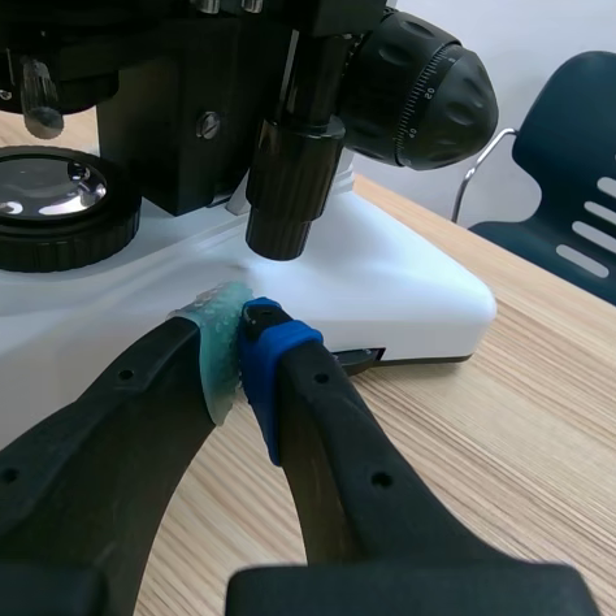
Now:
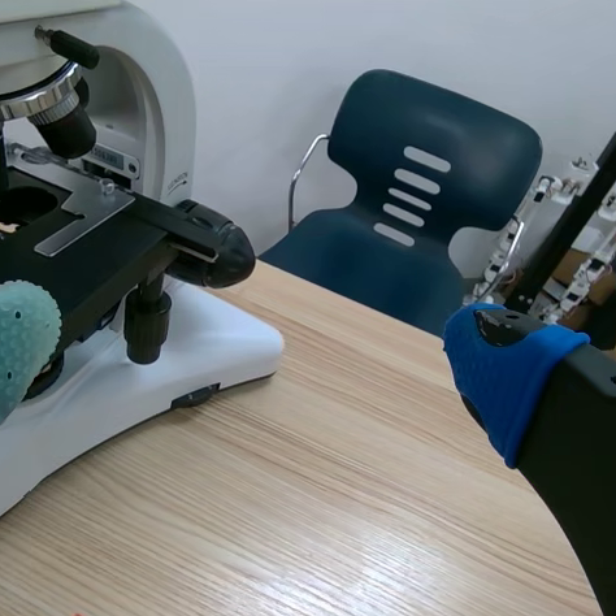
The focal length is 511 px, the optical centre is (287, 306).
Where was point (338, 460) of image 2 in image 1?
[583, 529]
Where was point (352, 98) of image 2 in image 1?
[556, 85]
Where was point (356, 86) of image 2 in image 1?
[564, 70]
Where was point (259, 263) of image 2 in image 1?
[442, 220]
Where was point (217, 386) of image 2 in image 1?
[380, 353]
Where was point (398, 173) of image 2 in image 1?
[602, 183]
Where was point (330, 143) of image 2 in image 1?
[518, 140]
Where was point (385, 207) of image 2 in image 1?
[575, 226]
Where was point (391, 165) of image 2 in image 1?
[595, 173]
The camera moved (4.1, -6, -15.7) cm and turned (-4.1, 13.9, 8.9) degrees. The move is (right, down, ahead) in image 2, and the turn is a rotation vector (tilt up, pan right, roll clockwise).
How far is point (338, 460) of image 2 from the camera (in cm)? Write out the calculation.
Same point in image 1: (583, 529)
Lens distortion: small
Without the rotation = (583, 529) rotated by (4.1, -13.9, -8.9) degrees = (454, 433)
Disparity in x = 454 - 338 = 116 px
Pixels from centre = 454 - 287 = 167 px
Depth = (focal length * move right - pixels from centre * move ahead) / disparity = (511 * 4.1 - 167 * (-15.7)) / 116 = (2095.1 - (-2621.9)) / 116 = 4717 / 116 = 40.7 cm
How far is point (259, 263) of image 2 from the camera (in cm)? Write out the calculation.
Same point in image 1: (442, 220)
Lens distortion: small
Without the rotation = (442, 220) rotated by (4.1, -13.9, -8.9) degrees = (298, 173)
Disparity in y = 173 - 263 = -90 px
Pixels from centre = 173 - 306 = -133 px
Depth = (focal length * move down - pixels from centre * move ahead) / disparity = (511 * (-6) - (-133) * (-15.7)) / (-90) = (-3066 - 2088.1) / (-90) = -5154.1 / (-90) = 57.3 cm
